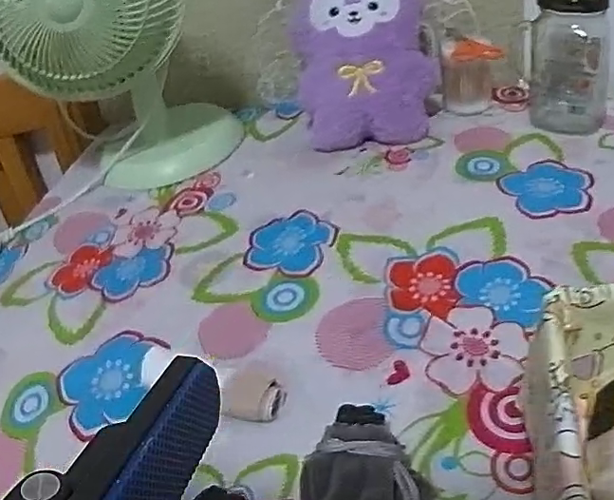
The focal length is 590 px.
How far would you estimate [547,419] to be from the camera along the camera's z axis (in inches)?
7.93

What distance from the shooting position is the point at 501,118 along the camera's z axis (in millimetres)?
581

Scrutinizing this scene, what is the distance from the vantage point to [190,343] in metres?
0.40

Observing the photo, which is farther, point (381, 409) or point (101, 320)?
point (101, 320)

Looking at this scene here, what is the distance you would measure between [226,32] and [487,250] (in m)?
0.44

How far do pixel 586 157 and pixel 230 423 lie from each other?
0.39m

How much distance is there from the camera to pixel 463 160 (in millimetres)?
525

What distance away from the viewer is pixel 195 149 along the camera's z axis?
1.978 ft

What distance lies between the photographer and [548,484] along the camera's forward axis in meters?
0.19

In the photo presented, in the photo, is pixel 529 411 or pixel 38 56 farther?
pixel 38 56

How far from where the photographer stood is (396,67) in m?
0.54

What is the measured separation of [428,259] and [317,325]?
9.8 centimetres

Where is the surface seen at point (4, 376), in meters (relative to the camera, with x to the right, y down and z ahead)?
(-0.236, 0.098, 0.400)

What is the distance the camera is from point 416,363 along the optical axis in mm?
346

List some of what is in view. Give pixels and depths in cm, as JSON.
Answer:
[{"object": "purple plush", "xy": [362, 51], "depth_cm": 53.8}, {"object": "table", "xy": [350, 237], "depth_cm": 46.1}]

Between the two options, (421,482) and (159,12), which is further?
(159,12)

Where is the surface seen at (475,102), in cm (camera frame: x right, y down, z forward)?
(17.9, -15.9, 59.7)

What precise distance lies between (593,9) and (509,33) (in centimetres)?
17.3
